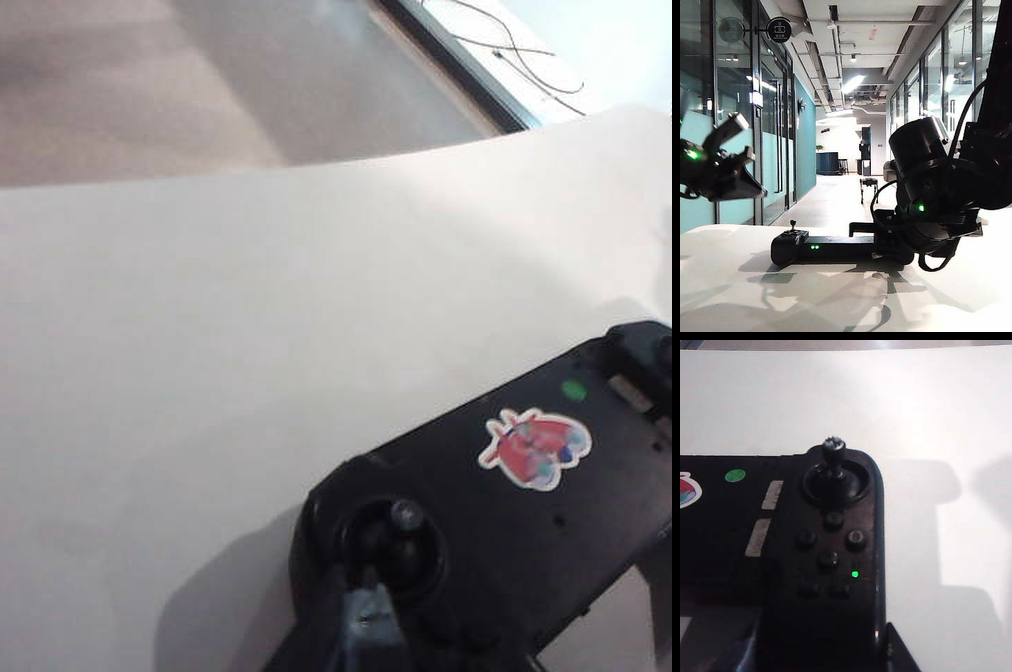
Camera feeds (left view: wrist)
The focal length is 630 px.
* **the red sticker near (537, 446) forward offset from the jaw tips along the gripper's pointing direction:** 5.1 inches.
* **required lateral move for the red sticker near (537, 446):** Right.
